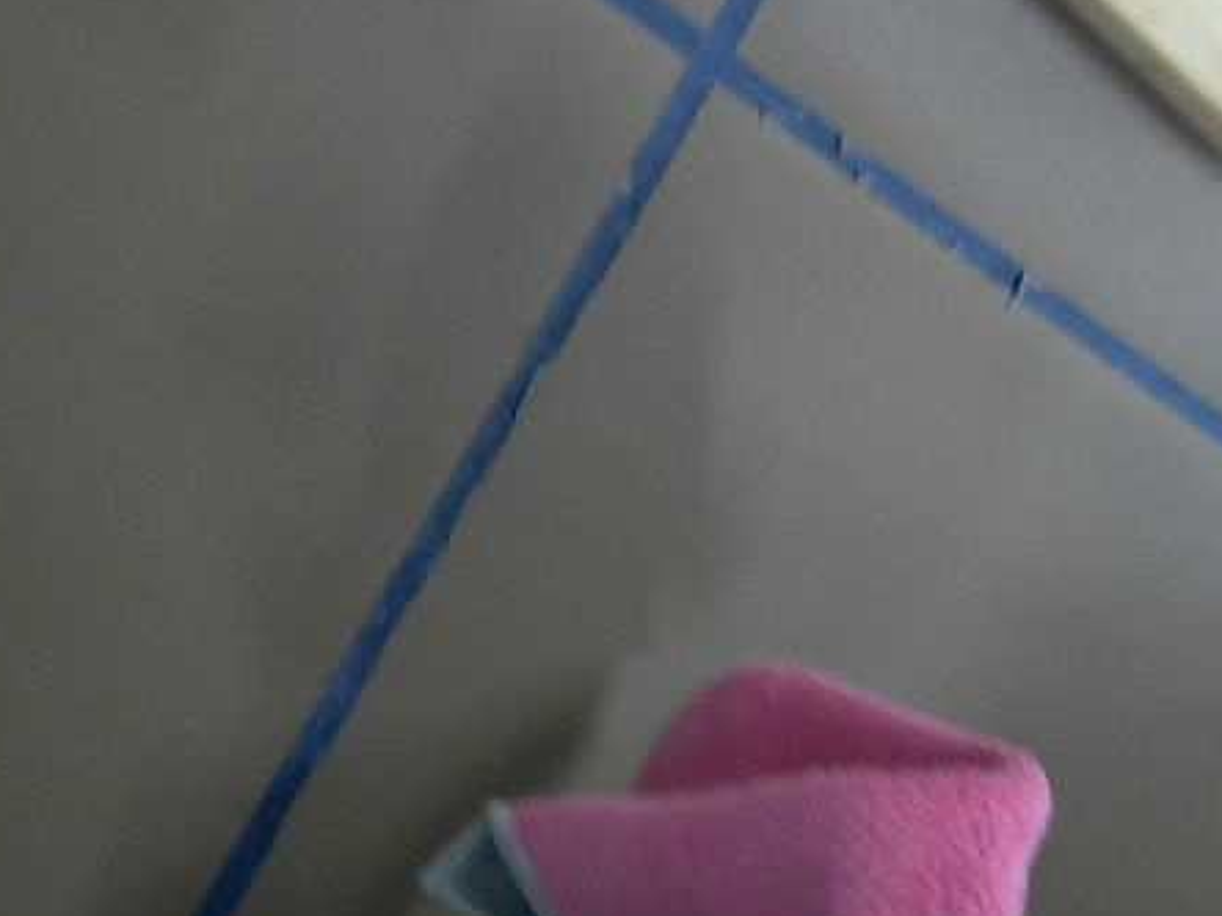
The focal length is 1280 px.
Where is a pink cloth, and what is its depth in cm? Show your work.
Pixel: (793, 914)
Opposite edges: (522, 875), (1027, 875)
Size in pixels = 1027 - 522 = 505 px
True size: about 10.8 cm
Distance = focal length * true size / size in pixels = 1280 * 10.8 / 505 = 27.4 cm
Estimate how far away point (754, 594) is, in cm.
41.2
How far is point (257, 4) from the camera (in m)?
0.330
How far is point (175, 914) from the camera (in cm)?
35.9
